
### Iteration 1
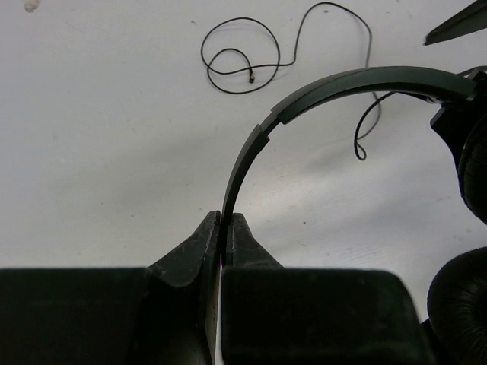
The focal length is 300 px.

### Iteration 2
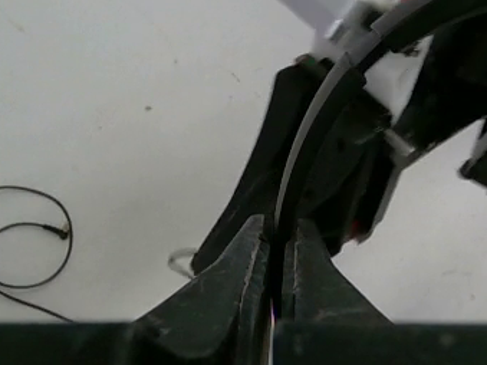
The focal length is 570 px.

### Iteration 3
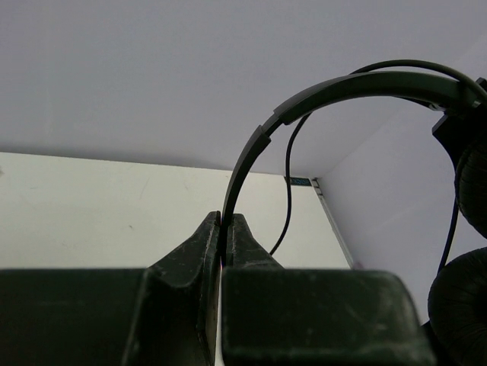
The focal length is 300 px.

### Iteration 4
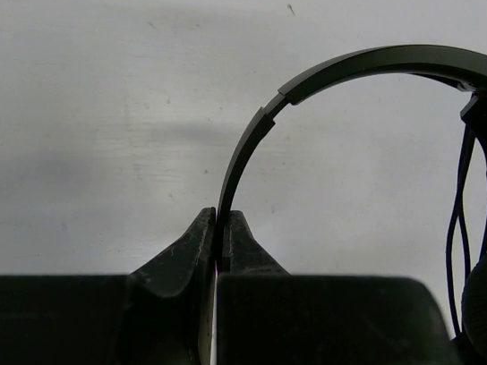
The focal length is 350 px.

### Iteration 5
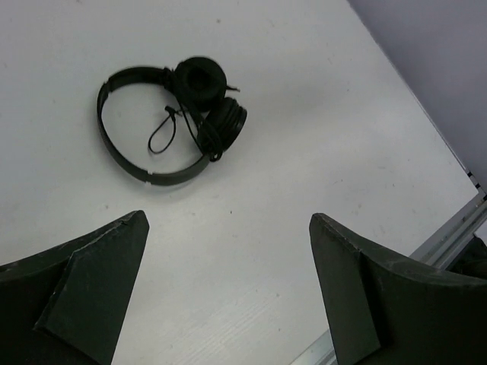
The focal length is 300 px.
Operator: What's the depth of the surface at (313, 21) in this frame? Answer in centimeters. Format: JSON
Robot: {"result_cm": 59.3}
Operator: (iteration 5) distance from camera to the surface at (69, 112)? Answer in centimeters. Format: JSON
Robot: {"result_cm": 33.0}
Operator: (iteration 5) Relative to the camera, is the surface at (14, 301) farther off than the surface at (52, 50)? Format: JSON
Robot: {"result": false}
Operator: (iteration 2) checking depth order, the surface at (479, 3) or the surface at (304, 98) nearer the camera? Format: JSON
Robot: {"result": "surface at (479, 3)"}
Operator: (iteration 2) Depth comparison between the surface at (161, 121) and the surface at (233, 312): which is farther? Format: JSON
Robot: {"result": "surface at (161, 121)"}
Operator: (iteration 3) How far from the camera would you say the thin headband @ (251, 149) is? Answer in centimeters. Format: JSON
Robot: {"result_cm": 11.8}
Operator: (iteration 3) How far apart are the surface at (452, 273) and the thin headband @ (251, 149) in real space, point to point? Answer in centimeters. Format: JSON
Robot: {"result_cm": 12.6}
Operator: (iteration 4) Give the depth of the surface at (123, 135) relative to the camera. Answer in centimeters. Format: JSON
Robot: {"result_cm": 26.4}
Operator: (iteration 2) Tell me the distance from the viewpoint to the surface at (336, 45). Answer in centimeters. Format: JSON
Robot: {"result_cm": 24.6}
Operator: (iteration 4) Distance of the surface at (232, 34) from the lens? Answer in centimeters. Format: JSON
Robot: {"result_cm": 29.4}
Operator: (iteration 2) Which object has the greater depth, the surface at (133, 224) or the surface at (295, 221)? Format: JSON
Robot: {"result": "surface at (133, 224)"}
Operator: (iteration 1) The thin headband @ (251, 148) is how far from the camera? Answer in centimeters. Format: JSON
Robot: {"result_cm": 11.8}
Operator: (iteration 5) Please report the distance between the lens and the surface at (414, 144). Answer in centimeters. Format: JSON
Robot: {"result_cm": 58.3}
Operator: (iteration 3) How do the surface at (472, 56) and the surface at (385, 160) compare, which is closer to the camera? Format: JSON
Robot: {"result": "surface at (472, 56)"}
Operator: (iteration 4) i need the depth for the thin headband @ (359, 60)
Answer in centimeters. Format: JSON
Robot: {"result_cm": 10.8}
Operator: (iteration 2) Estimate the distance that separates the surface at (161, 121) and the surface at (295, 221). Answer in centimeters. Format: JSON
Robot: {"result_cm": 49.9}
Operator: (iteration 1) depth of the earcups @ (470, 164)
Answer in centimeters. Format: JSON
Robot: {"result_cm": 11.4}
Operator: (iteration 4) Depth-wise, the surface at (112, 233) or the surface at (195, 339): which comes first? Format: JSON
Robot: {"result": "surface at (195, 339)"}
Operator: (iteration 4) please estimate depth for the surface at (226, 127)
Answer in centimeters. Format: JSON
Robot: {"result_cm": 29.5}
